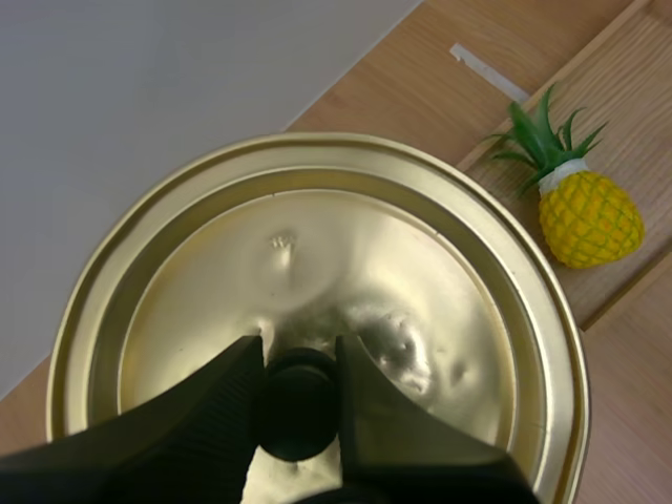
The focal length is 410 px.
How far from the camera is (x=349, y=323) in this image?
14.1 centimetres

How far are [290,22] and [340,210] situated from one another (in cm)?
33.5

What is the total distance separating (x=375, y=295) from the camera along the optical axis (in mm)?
142

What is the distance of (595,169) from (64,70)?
0.563 metres

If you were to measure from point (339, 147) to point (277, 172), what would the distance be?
0.023 metres

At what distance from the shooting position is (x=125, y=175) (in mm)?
416

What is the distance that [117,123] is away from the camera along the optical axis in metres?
0.434

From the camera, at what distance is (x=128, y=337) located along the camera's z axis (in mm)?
145

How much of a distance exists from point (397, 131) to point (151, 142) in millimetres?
251

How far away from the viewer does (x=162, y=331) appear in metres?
0.146

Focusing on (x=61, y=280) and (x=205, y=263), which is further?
(x=61, y=280)

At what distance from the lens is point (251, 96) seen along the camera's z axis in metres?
0.402

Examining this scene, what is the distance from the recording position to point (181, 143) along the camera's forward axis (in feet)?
1.344

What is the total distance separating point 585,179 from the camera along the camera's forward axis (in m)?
0.270

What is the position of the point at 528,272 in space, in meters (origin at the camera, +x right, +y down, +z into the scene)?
(0.058, 0.007, 0.128)

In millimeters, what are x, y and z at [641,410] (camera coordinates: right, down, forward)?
(213, 114, 289)

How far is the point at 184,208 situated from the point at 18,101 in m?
0.489

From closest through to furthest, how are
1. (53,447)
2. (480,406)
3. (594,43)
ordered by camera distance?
(53,447), (480,406), (594,43)

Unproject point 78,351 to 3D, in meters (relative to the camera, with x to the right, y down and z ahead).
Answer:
(-0.090, 0.034, 0.137)

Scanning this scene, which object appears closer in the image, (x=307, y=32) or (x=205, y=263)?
(x=205, y=263)

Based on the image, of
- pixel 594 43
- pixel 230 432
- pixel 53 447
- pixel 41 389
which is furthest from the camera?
pixel 41 389

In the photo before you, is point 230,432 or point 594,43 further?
point 594,43

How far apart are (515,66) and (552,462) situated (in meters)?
0.346
